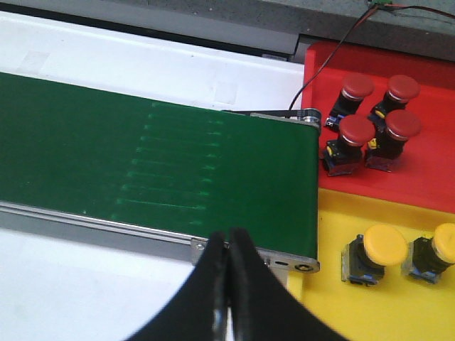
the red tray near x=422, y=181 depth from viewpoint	43 centimeters
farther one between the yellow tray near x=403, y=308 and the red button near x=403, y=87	the red button
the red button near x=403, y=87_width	3 centimeters
